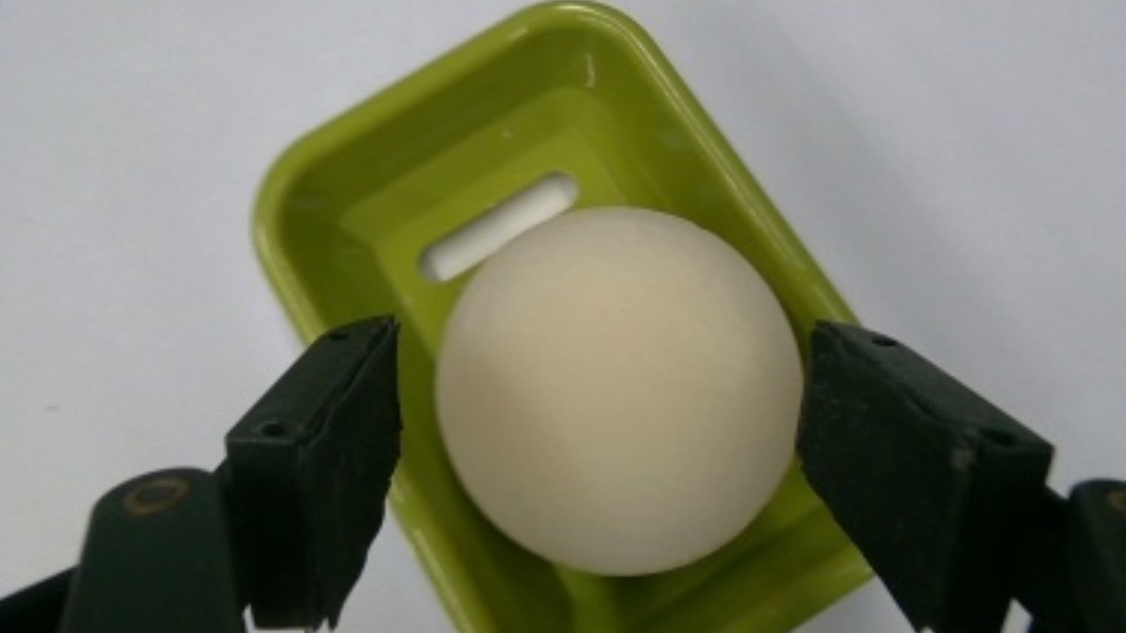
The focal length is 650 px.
**Question:** the cream ball near (619, 389), width
Measure in centimeters.
**Answer:** 6.7 cm

**Question:** Identify the one closer to the camera: the green dish near (338, 207) or the cream ball near (619, 389).
**Answer:** The cream ball

